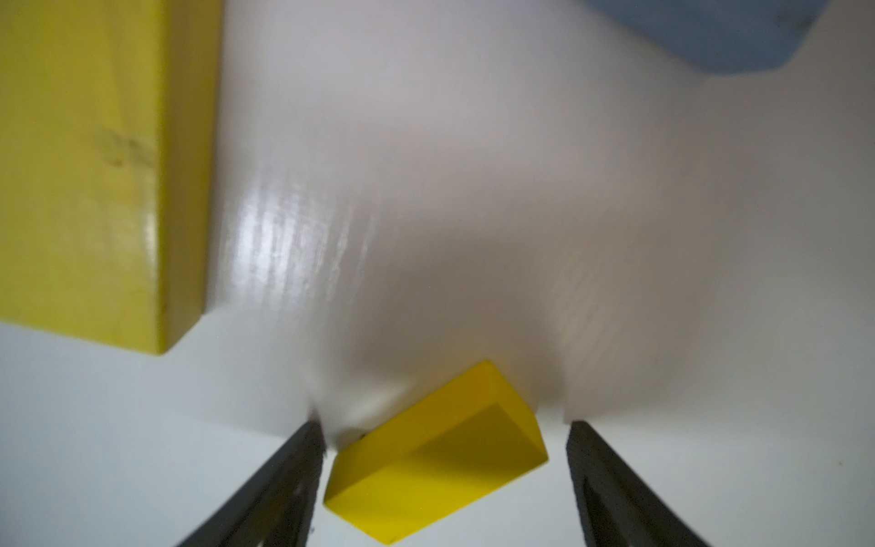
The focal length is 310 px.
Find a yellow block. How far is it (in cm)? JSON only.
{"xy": [463, 441], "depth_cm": 8.1}
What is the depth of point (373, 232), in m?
0.07
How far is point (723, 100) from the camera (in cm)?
6.9
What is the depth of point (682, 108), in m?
0.07
